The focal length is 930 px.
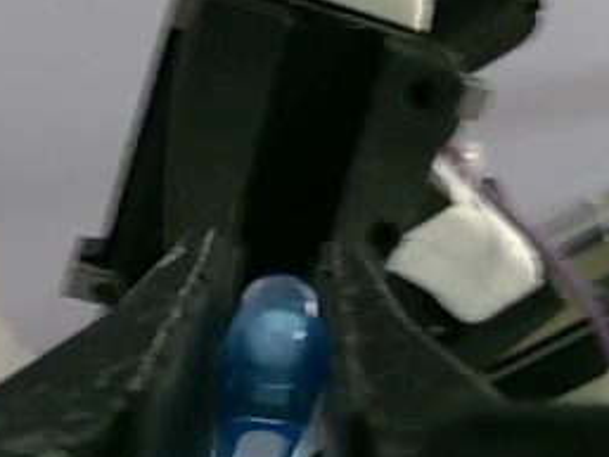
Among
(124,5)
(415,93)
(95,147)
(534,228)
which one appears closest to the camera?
(415,93)

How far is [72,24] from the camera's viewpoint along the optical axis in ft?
2.39

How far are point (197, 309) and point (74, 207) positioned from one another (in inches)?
28.56

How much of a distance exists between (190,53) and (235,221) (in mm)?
38

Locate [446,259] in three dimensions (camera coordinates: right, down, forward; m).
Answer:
(0.064, 0.013, 0.421)

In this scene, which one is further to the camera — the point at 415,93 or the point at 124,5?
the point at 124,5

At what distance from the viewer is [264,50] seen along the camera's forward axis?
0.661 ft

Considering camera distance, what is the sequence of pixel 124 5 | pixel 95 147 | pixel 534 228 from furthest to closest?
pixel 534 228 > pixel 95 147 > pixel 124 5

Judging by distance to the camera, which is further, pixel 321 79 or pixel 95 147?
pixel 95 147

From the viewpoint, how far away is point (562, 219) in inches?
35.03

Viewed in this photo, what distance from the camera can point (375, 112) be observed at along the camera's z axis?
0.21 m

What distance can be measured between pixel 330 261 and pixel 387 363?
0.04 metres

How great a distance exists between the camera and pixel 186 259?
0.437 feet

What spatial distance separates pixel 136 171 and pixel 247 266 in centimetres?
3.7

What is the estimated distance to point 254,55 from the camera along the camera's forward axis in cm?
20.1

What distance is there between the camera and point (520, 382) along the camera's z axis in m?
0.80

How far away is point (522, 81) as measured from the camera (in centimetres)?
81.6

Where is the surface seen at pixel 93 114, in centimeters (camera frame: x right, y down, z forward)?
(-17.6, -9.5, 77.1)

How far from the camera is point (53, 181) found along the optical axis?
0.80 metres

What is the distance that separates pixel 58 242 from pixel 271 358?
740 millimetres

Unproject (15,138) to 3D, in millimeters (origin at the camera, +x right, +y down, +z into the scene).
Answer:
(-240, -75, 769)

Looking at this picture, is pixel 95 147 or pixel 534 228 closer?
pixel 95 147
